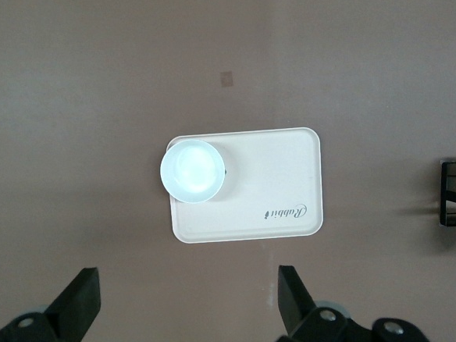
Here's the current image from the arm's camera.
Could you estimate how far the white bowl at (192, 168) is from the fingertips of the gripper, in centimeters? Answer in JSON.
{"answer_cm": 43.2}
